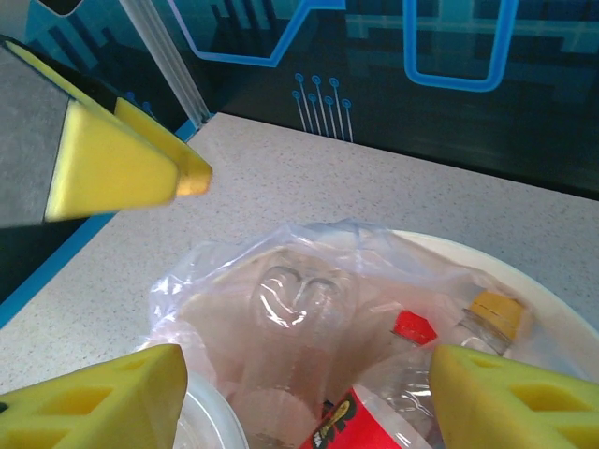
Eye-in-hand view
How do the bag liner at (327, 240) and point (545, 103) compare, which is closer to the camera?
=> bag liner at (327, 240)
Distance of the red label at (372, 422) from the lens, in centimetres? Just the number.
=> 17.6
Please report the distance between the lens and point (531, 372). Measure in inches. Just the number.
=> 2.9
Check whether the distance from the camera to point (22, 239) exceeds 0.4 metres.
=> Yes.
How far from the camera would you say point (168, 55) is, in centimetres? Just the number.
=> 79.7
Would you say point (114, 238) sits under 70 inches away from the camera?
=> Yes.
